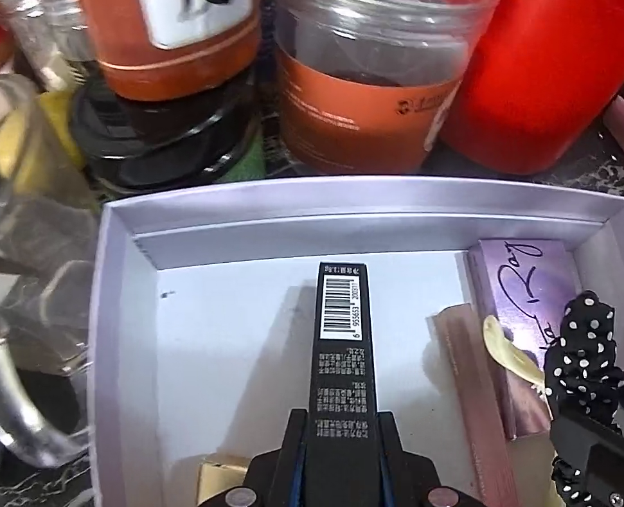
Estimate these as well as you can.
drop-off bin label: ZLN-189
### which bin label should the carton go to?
It should go to the bin labelled ZLN-189.

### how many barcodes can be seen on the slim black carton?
just one

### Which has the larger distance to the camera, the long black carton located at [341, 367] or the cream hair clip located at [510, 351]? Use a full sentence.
When the long black carton located at [341, 367] and the cream hair clip located at [510, 351] are compared by camera distance, the farther is the cream hair clip.

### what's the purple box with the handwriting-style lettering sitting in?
It's sitting in the open pale lavender box.

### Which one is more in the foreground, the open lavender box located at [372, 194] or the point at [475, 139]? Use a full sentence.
From the camera's viewpoint, the closer of the open lavender box located at [372, 194] and the point at [475, 139] is the open lavender box located at [372, 194].

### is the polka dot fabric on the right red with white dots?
No, the polka dot fabric is black with white dots.

